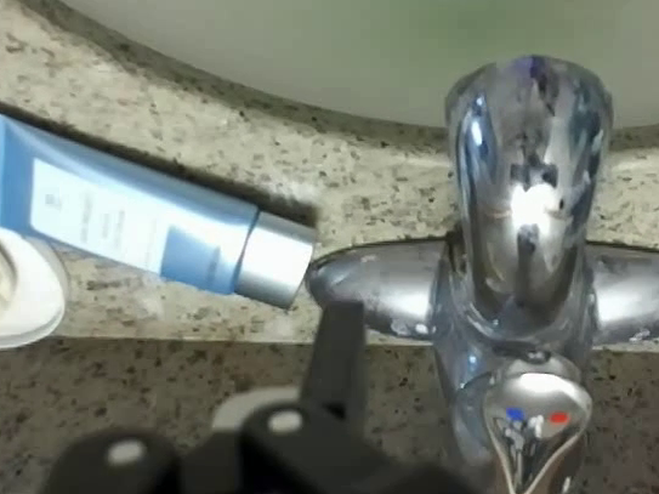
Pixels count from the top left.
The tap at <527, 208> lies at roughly 21.7 centimetres from the camera.
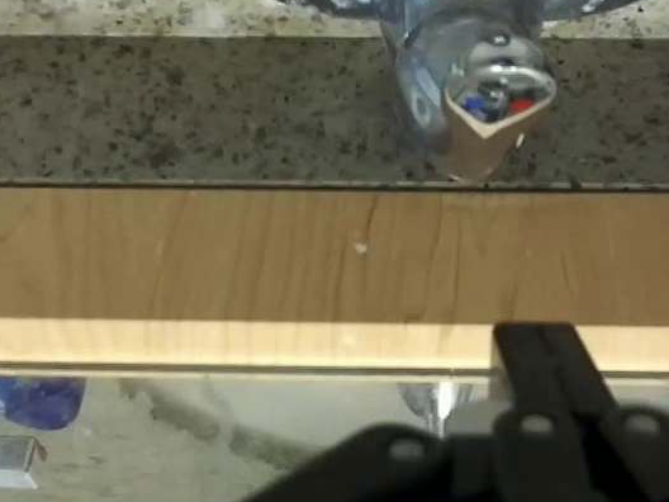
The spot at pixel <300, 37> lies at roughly 38.0 centimetres from the camera.
